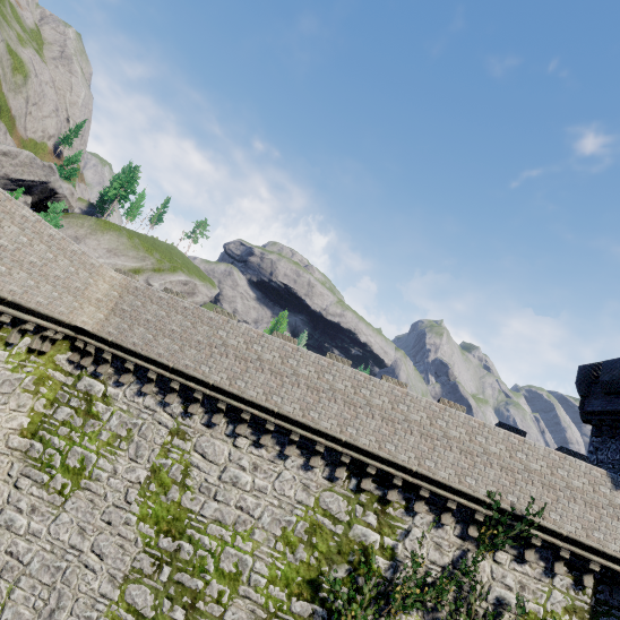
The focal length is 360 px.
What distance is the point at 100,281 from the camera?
14597 mm

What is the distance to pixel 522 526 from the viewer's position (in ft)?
40.3

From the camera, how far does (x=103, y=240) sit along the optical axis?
169ft

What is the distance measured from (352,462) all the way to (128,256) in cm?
4972

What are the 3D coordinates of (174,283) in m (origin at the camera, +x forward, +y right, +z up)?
(55.02, -20.29, 4.03)

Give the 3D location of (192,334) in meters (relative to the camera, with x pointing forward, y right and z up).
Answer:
(14.50, -4.63, -0.96)

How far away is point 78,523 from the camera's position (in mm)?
13097

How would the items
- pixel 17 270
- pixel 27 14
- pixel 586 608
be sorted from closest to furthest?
pixel 17 270 < pixel 586 608 < pixel 27 14

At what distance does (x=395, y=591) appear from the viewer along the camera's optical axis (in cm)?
1203

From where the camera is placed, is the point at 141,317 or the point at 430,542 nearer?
the point at 430,542

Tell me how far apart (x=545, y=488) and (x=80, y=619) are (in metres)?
16.3

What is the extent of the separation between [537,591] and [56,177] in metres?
59.2

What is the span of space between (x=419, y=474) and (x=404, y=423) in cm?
177

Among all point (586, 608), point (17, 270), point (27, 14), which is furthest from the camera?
point (27, 14)

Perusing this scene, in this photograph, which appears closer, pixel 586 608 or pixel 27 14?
pixel 586 608

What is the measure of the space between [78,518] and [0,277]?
341 inches

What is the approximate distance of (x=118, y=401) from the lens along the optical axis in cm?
1429

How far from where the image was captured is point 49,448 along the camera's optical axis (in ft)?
45.4

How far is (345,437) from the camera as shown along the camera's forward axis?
13.3m

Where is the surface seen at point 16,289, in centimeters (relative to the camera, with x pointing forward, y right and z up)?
(1141, -903, 65)

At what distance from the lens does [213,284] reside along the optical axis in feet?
218

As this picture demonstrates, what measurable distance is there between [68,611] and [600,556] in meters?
17.9

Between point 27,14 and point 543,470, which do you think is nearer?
point 543,470
